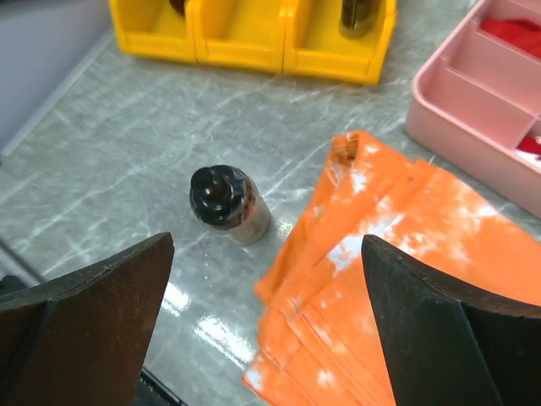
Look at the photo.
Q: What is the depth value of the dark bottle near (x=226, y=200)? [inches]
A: About 11 inches.
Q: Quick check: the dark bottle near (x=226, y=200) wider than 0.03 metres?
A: Yes.
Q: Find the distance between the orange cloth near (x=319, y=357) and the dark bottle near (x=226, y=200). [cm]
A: About 17 centimetres.
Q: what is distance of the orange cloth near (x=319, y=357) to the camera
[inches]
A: About 12 inches.
